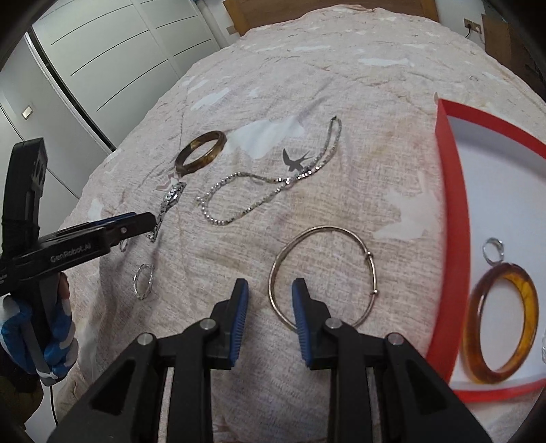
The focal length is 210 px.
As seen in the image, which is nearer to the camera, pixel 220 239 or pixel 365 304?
pixel 365 304

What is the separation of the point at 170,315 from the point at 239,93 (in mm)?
359

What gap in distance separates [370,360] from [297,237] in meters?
0.088

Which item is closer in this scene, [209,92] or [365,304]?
[365,304]

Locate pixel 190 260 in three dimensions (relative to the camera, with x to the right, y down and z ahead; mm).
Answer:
(-64, 25, 160)

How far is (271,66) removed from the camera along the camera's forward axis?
0.376 metres

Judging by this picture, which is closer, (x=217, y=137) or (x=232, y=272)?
(x=232, y=272)

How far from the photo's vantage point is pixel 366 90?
8.05 inches

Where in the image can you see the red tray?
(454,204)

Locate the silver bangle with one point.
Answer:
[322, 276]

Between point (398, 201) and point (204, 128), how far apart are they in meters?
0.275

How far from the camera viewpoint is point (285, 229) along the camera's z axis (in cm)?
14.1

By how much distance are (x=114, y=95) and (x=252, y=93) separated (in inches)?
40.86

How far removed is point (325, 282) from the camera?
4.51 inches

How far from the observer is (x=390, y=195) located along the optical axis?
0.124 meters

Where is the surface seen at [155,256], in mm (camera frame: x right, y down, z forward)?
(-113, 27, 185)

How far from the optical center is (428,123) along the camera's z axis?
0.467 ft

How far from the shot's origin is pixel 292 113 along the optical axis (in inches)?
8.45

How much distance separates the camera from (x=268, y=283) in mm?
127
